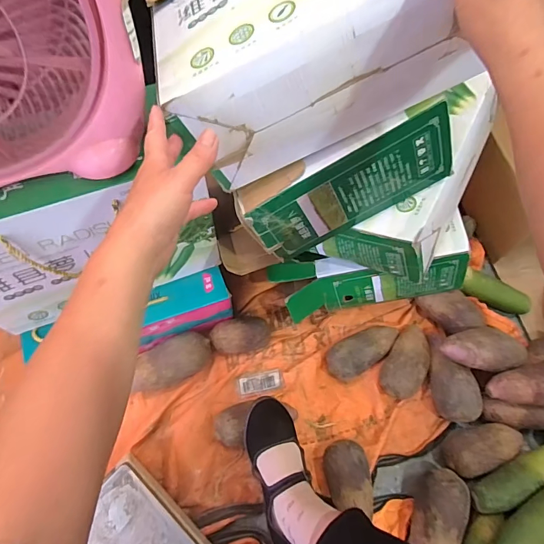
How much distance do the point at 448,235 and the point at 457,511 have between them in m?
0.44

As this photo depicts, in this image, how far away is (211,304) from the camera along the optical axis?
26.50 inches

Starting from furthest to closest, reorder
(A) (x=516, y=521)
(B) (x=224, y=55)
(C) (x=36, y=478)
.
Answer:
(A) (x=516, y=521) > (B) (x=224, y=55) > (C) (x=36, y=478)

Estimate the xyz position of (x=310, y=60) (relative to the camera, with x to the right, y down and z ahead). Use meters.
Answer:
(0.036, -0.198, 0.366)

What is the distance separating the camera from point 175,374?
0.69m

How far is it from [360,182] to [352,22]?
18.8 centimetres

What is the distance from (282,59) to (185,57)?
106 millimetres

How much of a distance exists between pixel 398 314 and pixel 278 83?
22.52 inches

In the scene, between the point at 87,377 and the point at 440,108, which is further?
the point at 440,108

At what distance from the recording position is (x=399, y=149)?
1.547ft

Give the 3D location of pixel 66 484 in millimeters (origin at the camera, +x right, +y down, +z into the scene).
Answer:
(-108, 112, 206)

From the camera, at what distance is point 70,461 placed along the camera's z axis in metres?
0.21

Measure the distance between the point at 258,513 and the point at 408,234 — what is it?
0.52 meters

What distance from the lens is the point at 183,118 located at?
39.3cm

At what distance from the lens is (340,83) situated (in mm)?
391

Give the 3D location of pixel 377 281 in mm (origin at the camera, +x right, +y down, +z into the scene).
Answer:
(192, 18, 714)

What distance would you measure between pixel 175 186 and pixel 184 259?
33.5 centimetres

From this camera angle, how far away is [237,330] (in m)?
0.74

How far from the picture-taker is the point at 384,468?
70.1 cm

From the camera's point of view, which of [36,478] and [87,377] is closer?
[36,478]

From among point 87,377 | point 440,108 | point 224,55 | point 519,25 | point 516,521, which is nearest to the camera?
point 87,377

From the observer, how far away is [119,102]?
386 millimetres

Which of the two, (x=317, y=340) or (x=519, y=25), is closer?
(x=519, y=25)
